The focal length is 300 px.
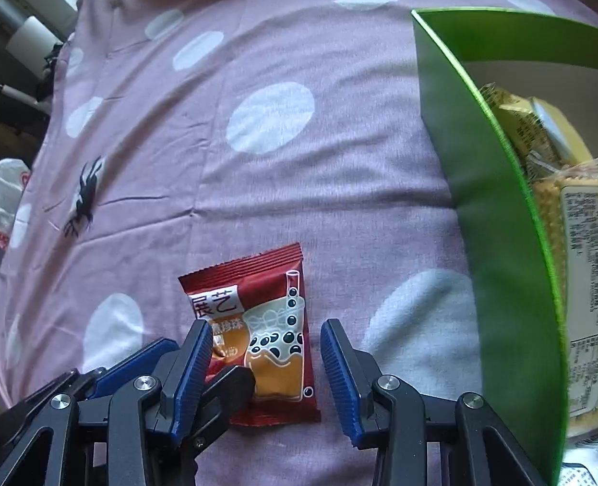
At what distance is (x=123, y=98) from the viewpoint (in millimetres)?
299

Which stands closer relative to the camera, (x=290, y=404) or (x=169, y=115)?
(x=290, y=404)

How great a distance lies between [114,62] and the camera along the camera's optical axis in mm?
345

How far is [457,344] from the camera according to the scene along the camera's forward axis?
11.5 centimetres

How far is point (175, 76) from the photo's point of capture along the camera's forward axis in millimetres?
274

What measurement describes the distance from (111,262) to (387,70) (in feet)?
0.853

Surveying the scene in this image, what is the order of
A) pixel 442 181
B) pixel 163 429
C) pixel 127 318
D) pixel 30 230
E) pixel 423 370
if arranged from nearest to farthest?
pixel 163 429 → pixel 423 370 → pixel 442 181 → pixel 127 318 → pixel 30 230

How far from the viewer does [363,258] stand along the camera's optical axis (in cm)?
14.5

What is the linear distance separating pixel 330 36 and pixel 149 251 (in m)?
0.240

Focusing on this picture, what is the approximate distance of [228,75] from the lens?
0.791 ft

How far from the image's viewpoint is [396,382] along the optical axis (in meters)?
0.080

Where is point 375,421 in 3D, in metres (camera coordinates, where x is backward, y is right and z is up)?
(-0.068, 0.022, -0.048)

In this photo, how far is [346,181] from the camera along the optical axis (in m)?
0.164

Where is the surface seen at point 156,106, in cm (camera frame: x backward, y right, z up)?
(-24.8, -13.9, 13.8)

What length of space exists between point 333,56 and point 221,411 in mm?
251

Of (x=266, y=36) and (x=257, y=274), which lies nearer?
(x=257, y=274)

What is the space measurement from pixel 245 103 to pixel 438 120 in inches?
5.98
